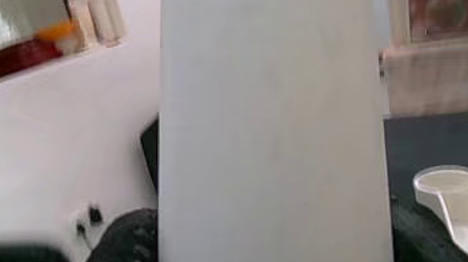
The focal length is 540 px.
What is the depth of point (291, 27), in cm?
7.0
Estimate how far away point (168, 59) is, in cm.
7.7
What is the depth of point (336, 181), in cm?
7.0
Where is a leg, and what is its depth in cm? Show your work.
Location: (274, 204)
Opposite edges: (160, 220), (388, 215)
Size in the image = sqrt((388 - 160)^2 + (220 - 215)^2) = 228 px
True size: about 3.1 cm
Distance = focal length * true size / size in the image = 540 * 3.1 / 228 = 7.3 cm
